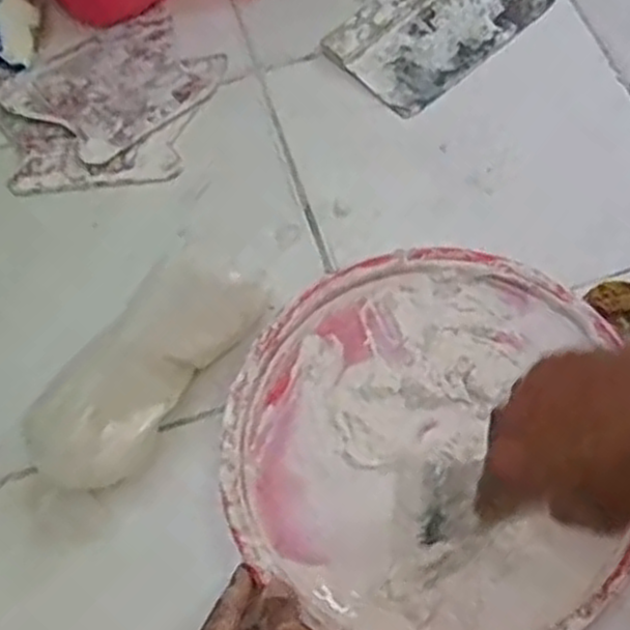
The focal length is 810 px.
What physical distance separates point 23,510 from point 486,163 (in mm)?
442

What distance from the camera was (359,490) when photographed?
0.550m

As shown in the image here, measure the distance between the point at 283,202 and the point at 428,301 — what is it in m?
0.149

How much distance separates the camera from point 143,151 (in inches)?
27.70

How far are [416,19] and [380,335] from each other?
0.316 meters

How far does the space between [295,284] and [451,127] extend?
0.193 metres

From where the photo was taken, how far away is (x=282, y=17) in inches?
29.58

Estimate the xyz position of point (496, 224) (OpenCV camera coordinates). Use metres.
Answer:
(0.150, -0.075, 0.662)

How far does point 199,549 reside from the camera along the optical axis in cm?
56.2

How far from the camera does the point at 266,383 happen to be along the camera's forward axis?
1.933 ft

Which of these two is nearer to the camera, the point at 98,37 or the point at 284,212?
the point at 284,212

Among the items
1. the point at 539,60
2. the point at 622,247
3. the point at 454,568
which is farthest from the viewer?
the point at 539,60

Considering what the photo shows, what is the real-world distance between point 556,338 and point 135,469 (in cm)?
31.0

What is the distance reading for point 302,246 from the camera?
0.649 metres

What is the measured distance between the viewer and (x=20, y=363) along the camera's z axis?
0.633 metres

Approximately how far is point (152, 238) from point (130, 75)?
0.167m

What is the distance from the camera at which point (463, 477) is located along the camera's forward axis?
1.700 ft

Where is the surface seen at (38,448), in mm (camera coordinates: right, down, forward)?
(-177, 86, 541)

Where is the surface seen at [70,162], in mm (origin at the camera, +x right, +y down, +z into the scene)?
(-204, -129, 705)

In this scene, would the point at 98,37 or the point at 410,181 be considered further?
the point at 98,37

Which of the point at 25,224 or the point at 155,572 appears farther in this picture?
the point at 25,224

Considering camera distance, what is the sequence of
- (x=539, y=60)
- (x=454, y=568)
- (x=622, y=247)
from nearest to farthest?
(x=454, y=568) < (x=622, y=247) < (x=539, y=60)

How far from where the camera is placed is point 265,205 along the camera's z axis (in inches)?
26.16
